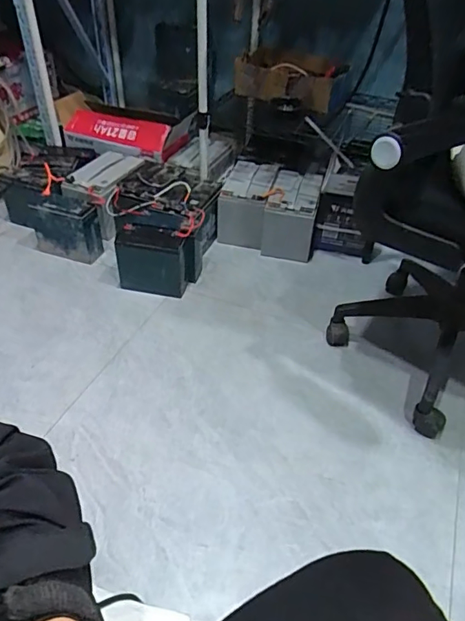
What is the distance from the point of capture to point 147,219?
1.331m

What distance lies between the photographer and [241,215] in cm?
147.7

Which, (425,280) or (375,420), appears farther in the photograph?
(425,280)

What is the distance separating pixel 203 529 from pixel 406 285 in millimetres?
854

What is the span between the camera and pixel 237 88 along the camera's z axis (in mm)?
1564

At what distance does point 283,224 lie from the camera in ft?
4.731

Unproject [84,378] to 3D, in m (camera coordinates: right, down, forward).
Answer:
(-0.339, 0.156, 1.093)

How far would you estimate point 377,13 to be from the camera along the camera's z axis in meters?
1.360

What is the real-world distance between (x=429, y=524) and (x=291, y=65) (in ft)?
4.331

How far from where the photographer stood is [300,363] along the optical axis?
3.812 ft

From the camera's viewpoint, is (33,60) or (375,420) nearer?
(375,420)

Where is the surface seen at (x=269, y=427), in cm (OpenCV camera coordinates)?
(7.9, 25.0, 101.7)

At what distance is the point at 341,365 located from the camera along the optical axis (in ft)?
3.799

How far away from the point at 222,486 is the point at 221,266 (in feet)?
2.261

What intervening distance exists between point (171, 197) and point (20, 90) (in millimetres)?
829

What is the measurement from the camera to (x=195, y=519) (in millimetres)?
856

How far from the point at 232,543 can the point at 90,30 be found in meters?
1.853

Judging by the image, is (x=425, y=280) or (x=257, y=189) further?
(x=257, y=189)

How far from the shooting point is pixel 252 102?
1.551 meters

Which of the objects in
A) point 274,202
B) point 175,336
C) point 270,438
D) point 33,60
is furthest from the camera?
point 33,60

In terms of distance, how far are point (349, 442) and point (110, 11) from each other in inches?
68.70

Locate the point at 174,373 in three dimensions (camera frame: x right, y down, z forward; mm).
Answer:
(-141, 152, 1147)

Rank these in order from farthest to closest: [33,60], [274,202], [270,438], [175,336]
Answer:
1. [33,60]
2. [274,202]
3. [175,336]
4. [270,438]
